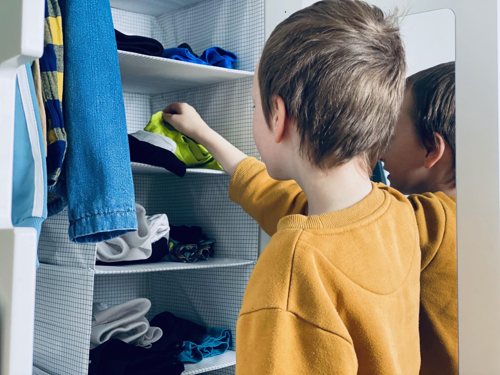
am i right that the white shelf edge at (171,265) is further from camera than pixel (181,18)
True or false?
False

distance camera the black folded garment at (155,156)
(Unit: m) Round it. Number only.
1.4

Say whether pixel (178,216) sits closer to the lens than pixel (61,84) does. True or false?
False

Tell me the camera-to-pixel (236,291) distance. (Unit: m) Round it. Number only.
1.5

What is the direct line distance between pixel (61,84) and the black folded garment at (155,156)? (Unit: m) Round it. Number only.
0.3

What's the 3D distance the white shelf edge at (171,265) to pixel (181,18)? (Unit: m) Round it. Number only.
0.6

